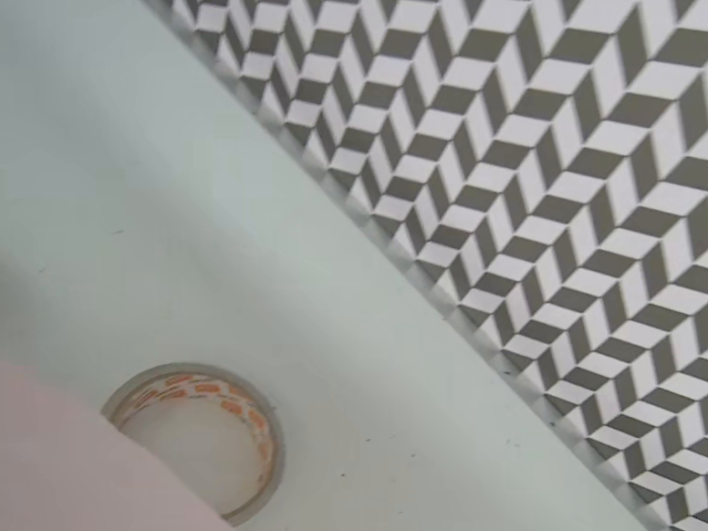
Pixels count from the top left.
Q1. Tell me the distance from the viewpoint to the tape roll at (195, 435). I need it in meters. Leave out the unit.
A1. 0.336

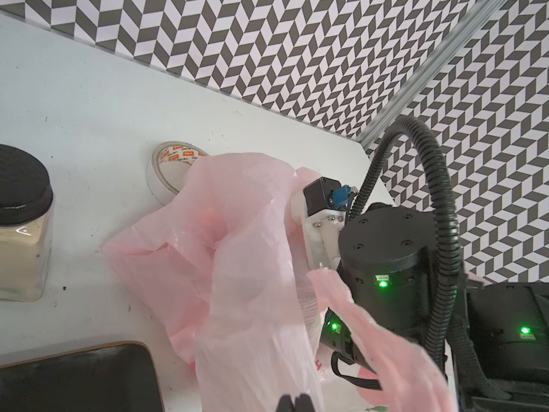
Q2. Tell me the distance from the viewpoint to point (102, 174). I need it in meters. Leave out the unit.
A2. 0.322

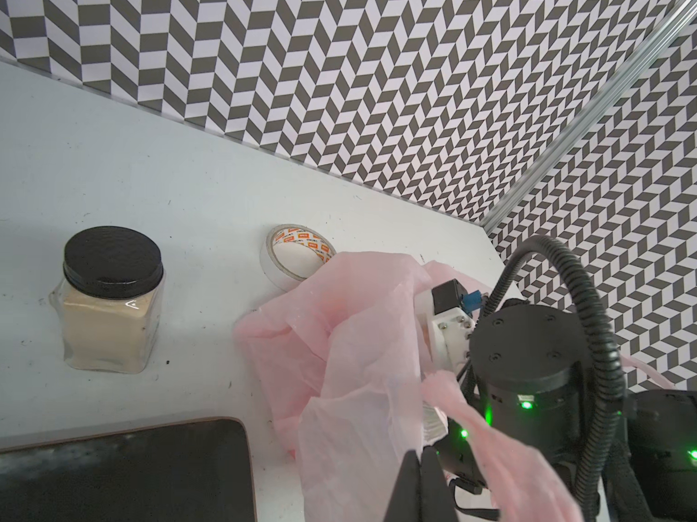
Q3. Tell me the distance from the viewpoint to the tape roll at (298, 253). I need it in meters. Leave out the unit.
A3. 0.432

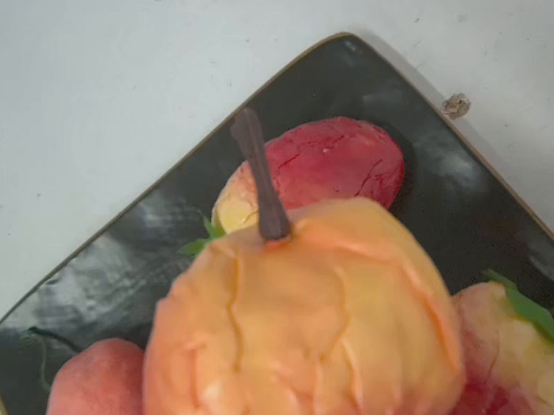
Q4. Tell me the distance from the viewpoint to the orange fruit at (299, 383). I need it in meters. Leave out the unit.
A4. 0.062

